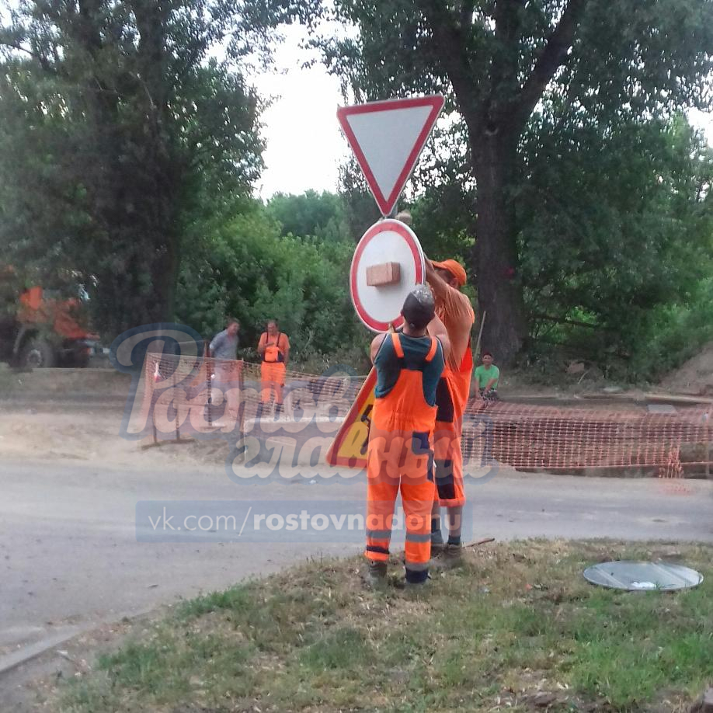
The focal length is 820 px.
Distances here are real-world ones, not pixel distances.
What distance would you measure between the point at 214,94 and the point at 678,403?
463 inches

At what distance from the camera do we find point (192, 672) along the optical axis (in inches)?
156

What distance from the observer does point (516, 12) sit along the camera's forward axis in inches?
609

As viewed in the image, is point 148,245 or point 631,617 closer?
point 631,617

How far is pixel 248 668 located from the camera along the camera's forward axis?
3980mm

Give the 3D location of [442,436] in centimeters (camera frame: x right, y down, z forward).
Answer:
(55, 51, 519)

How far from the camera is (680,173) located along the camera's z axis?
18.1 m

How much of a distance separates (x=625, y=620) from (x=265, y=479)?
19.5 ft

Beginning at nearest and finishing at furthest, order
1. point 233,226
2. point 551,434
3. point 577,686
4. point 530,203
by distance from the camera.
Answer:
point 577,686 → point 551,434 → point 530,203 → point 233,226

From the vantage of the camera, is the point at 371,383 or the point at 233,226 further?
the point at 233,226

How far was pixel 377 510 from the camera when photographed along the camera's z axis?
4859mm

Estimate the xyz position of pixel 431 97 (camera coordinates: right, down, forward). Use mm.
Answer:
(429, -1483, 4676)

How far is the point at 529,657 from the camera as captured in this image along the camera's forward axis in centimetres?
393

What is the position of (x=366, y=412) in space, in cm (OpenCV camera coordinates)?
(7, 35, 511)

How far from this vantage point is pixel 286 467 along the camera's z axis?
34.8 ft

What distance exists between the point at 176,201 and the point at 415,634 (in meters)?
16.1

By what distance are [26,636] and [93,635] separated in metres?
0.49

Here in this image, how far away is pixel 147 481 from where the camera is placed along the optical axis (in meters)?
9.51

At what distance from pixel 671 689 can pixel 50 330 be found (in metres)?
18.8

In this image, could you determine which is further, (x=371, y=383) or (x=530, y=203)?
(x=530, y=203)

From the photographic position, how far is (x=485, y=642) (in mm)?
4164

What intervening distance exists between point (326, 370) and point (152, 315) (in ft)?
14.2

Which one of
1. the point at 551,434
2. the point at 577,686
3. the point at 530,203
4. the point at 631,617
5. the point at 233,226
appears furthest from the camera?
the point at 233,226
